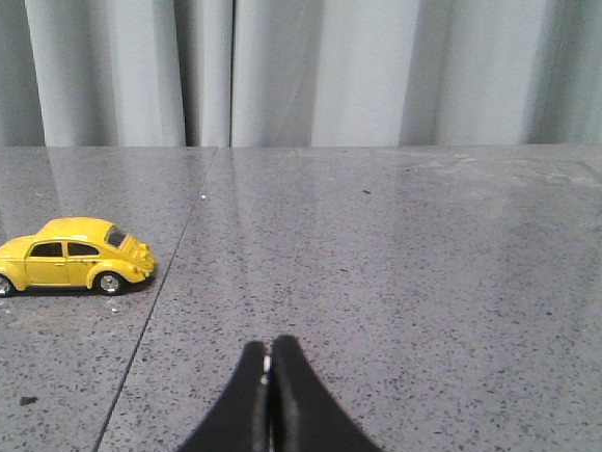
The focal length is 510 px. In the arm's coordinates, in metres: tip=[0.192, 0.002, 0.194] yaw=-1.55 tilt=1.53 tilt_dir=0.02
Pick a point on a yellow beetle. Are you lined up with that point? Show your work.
Yellow beetle: at (67, 257)
Going straight down, the gripper lands: below the image
Offset right in the image ≈ -0.131 m
Offset up in the image ≈ 0.194 m
Image right, in the arm's axes = (cos(yaw), sin(yaw)) = (cos(-1.55), sin(-1.55)) = (0.021, -1.000)
Image up, in the arm's axes = (-sin(yaw), cos(yaw)) = (1.000, 0.021)
Move = offset right × image right + offset up × image up = -0.131 × (0.021, -1.000) + 0.194 × (1.000, 0.021) = (0.191, 0.135) m
Target = tip + move = (0.192, 0.002) + (0.191, 0.135) = (0.383, 0.137) m
Distance to move = √(0.191² + 0.135²) = 0.234 m
Lined up (within 0.02 m)? 0.234 ≥ 0.02, so no
